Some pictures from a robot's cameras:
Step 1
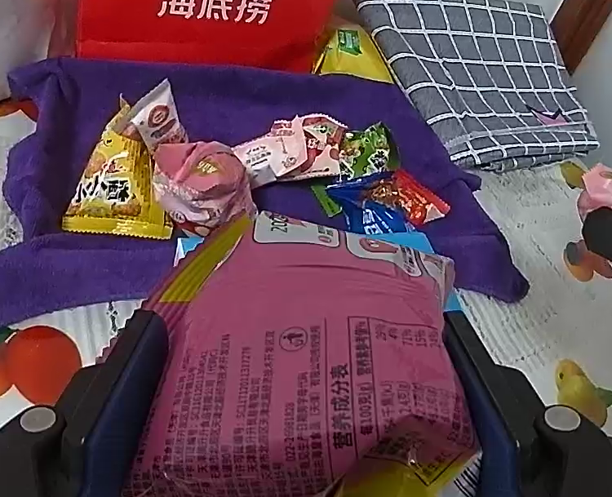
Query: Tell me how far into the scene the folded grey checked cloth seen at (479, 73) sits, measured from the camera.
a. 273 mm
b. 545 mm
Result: b
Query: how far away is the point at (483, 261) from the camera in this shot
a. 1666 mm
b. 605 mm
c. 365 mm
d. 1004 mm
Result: c
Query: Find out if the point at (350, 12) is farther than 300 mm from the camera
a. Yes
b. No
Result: a
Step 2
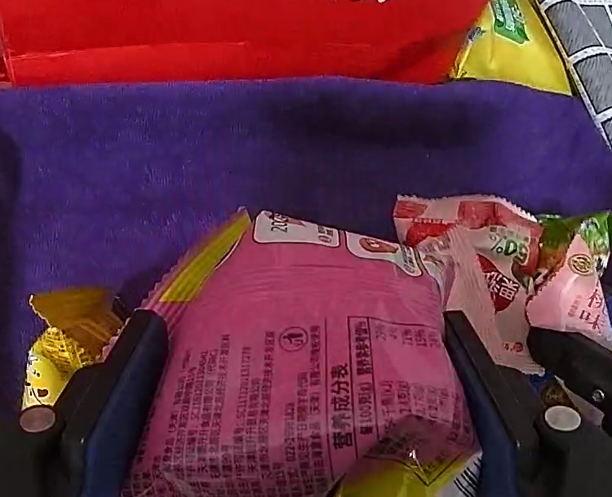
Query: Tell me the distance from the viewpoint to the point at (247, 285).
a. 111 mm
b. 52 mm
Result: a
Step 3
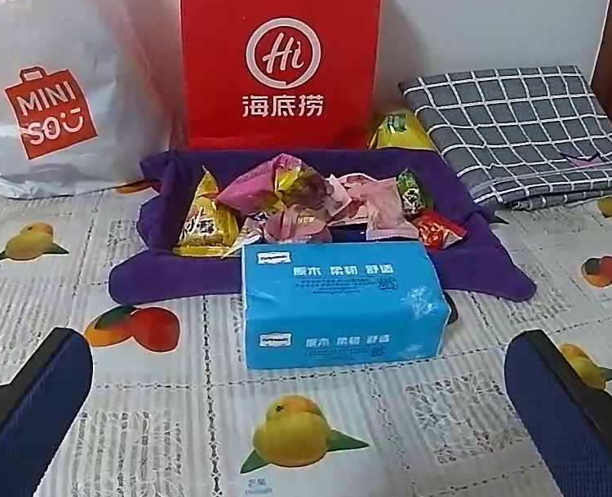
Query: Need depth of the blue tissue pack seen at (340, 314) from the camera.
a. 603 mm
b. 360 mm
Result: b
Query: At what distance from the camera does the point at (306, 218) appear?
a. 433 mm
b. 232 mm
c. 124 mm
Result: a
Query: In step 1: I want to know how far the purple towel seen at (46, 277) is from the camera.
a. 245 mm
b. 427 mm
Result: a
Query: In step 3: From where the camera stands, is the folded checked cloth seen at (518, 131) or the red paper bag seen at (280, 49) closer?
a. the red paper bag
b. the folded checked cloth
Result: a
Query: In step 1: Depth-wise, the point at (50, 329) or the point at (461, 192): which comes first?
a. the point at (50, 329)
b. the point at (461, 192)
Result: a
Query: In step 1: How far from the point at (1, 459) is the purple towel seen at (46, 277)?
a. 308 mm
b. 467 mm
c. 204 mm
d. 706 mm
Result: c
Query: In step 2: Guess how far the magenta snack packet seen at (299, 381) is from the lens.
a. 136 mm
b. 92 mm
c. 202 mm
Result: b
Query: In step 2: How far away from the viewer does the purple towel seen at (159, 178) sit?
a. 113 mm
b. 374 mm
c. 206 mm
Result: c
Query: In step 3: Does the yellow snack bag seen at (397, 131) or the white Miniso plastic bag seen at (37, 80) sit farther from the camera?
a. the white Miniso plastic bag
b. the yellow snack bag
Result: b
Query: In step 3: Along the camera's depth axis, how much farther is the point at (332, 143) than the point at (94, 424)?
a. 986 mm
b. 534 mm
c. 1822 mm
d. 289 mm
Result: d
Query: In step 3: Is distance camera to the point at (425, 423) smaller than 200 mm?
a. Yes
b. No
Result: b
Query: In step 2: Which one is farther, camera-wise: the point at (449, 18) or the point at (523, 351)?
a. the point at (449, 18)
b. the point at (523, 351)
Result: a
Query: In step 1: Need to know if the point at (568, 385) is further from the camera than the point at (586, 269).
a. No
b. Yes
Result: a
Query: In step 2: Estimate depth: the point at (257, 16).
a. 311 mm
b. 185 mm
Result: b
